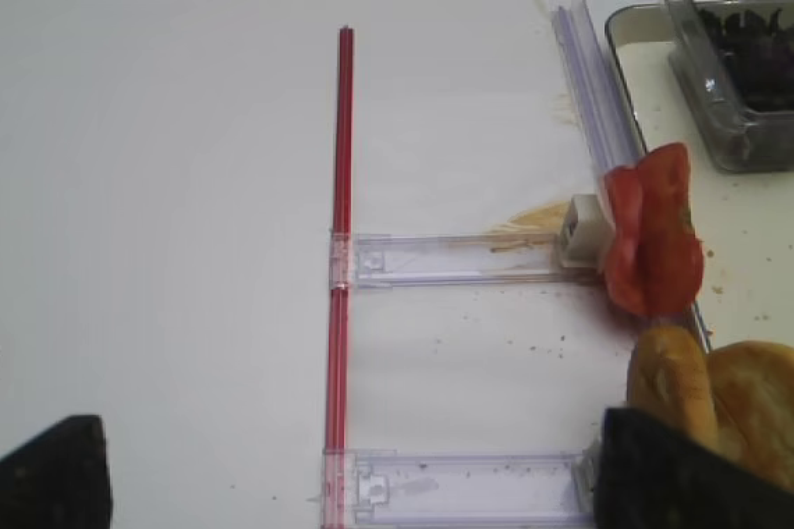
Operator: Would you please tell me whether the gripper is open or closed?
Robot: It is open
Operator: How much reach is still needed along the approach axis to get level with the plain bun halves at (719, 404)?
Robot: 12.1 cm ahead.
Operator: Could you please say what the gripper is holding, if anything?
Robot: Nothing, as far as visible
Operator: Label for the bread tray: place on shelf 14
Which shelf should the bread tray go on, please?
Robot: The bread tray should go on shelf 14.
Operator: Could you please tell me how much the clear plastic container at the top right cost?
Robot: I'm afraid the photo can't show what the container cost.
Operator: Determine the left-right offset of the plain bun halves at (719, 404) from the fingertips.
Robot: Roughly 13.8 cm to the right for the plain bun halves at (719, 404).
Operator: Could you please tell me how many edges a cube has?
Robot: Twelve edges
